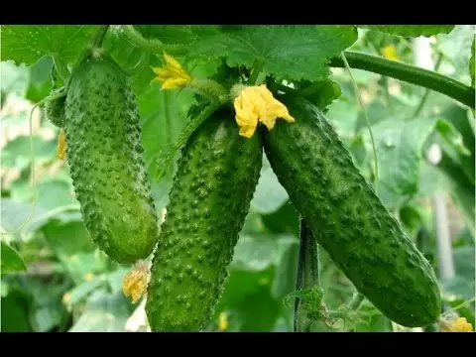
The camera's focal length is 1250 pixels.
- measured distance the green leaf seen at 280,49 to the green cucumber seen at 350,216: 3.1 inches.
- camera-nearest of the green cucumber seen at 350,216 and point 121,54: The green cucumber seen at 350,216.
- estimated depth of the wilted yellow flower seen at 258,109: 20.2 inches.
- camera-to-point 227,212 distance: 21.0 inches.
- depth of the green leaf seen at 280,49: 21.2 inches.
